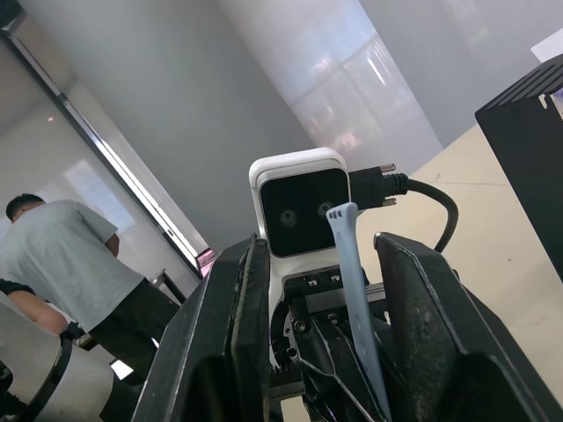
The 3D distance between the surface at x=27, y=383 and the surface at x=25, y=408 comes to 16mm.
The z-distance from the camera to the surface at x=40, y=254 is 1218mm.
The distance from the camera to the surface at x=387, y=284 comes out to 86mm.
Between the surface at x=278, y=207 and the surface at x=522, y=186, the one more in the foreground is the surface at x=278, y=207.
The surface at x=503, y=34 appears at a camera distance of 893mm.
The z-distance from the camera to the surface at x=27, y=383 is 241mm.
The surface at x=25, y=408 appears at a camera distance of 232mm.
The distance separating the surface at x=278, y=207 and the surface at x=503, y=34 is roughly 1049mm.
